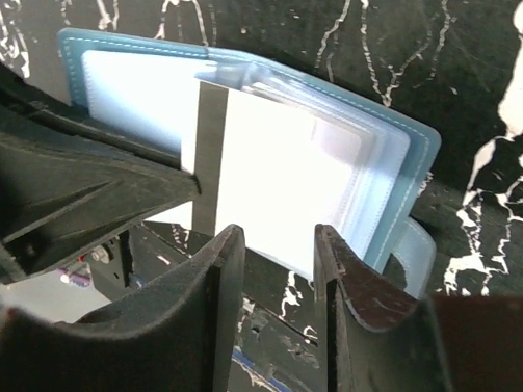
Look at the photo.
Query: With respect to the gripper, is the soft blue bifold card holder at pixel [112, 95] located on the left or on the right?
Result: left
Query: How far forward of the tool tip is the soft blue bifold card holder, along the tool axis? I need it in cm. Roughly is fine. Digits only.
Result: 6
